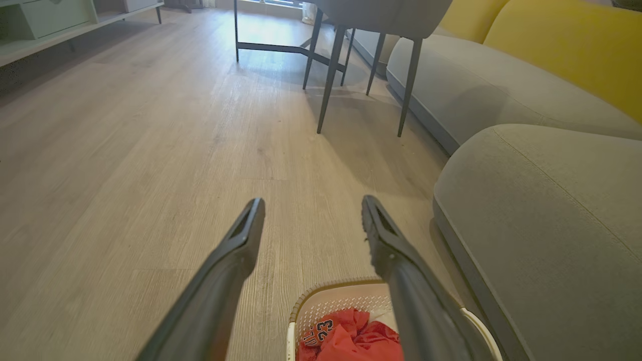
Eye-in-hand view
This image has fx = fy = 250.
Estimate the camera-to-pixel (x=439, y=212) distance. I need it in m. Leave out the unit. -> 0.663
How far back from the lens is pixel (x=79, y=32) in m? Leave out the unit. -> 1.201
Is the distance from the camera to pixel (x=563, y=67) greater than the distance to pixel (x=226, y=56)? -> No
